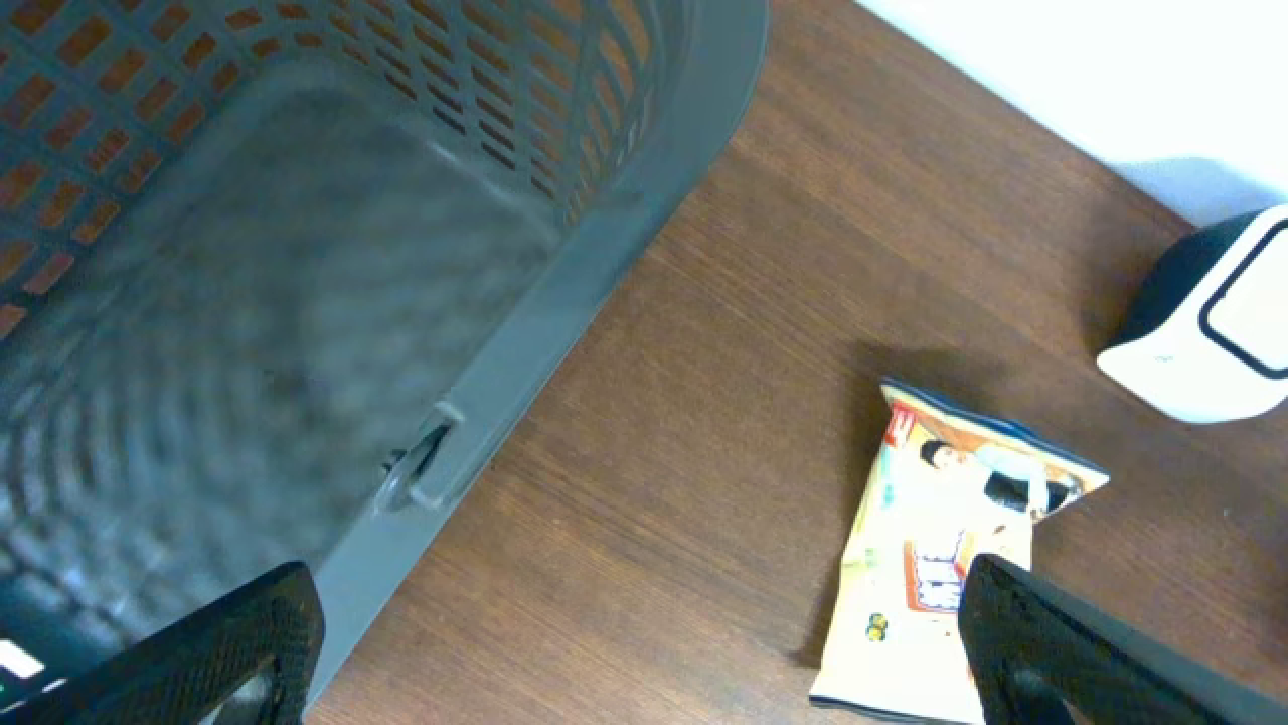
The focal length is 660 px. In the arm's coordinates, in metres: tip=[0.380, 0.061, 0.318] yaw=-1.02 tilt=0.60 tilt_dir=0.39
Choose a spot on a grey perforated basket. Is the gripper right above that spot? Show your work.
Grey perforated basket: pixel (343, 192)
Going straight down, the gripper lands at: (589, 484)
Error right in the picture ≈ -0.153 m
Error up in the picture ≈ 0.174 m
Picture right, in the arm's axes = (cos(yaw), sin(yaw)) = (cos(-1.02), sin(-1.02)) = (0.523, -0.852)
Picture up, in the arm's axes = (-sin(yaw), cos(yaw)) = (0.852, 0.523)
Move = error right * picture right + error up * picture up = -0.153 * (0.523, -0.852) + 0.174 * (0.852, 0.523) = (0.068, 0.221) m
Target = tip + move = (0.380, 0.061) + (0.068, 0.221) = (0.448, 0.282) m
Length of the move = sqrt(0.068^2 + 0.221^2) = 0.231 m
Lined up (within 0.02 m)? 0.231 >= 0.02, so no
